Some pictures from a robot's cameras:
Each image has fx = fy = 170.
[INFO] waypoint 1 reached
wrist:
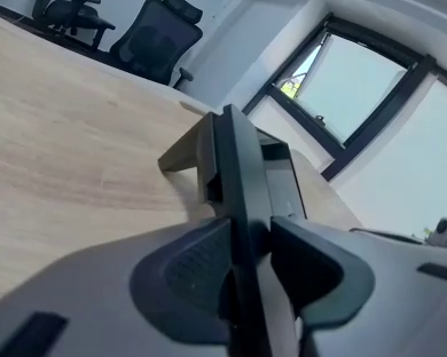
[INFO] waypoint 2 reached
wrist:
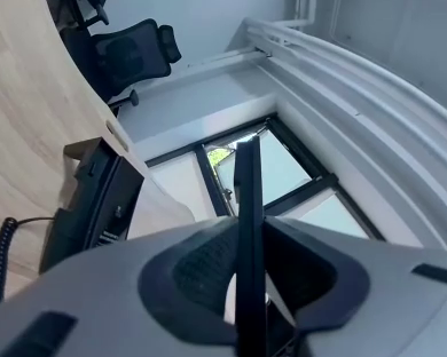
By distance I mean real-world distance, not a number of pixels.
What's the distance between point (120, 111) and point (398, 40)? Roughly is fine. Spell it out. three hundred seventeen centimetres
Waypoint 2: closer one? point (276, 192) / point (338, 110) point (338, 110)
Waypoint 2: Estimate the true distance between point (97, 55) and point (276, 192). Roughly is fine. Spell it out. one hundred seventy-eight centimetres
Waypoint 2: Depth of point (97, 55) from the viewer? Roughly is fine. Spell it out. ninety-four centimetres
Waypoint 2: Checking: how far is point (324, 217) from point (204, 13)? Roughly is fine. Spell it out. two hundred thirty-six centimetres
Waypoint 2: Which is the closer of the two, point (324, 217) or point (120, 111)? point (324, 217)
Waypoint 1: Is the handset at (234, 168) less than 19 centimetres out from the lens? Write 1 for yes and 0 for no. 1
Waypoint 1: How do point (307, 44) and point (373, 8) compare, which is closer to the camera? point (373, 8)
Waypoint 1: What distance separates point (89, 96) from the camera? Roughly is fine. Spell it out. seventeen centimetres
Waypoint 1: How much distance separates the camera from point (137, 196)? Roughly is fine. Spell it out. fifteen centimetres
